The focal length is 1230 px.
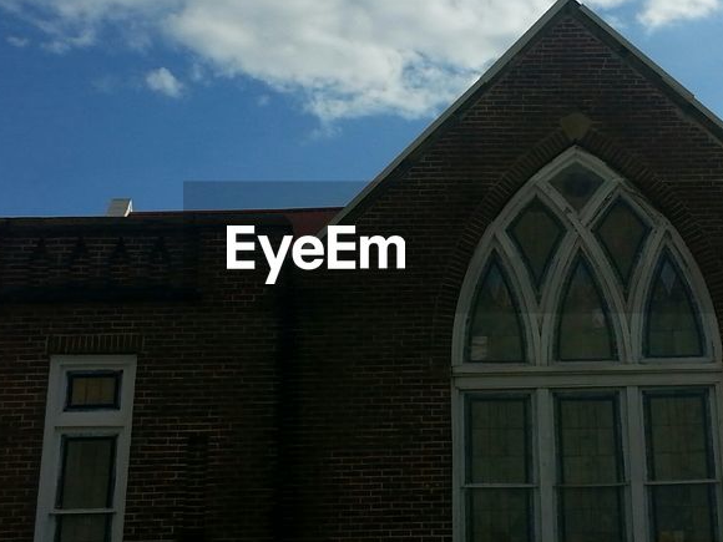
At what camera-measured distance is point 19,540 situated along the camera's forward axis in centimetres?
1278

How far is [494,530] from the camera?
41.9 ft

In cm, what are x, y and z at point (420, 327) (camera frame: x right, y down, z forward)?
(64, 60, 1319)

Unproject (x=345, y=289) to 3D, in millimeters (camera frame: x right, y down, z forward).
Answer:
(-162, 201, 13367)

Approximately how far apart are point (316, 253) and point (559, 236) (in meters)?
2.69

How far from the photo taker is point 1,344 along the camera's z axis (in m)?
13.4

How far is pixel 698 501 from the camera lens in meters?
12.7

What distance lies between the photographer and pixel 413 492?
12.7 meters

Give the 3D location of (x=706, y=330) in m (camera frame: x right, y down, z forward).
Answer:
(3.71, 0.64, 13.12)

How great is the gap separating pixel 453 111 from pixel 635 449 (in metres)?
4.22

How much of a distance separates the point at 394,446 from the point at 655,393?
9.32 ft

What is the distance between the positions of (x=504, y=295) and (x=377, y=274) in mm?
1416

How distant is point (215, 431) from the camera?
13.0 metres

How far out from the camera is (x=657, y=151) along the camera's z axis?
44.8ft

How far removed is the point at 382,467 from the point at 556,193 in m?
3.60

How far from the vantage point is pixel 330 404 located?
1303 centimetres

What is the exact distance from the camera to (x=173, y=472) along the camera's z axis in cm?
1289

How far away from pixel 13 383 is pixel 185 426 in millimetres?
1914
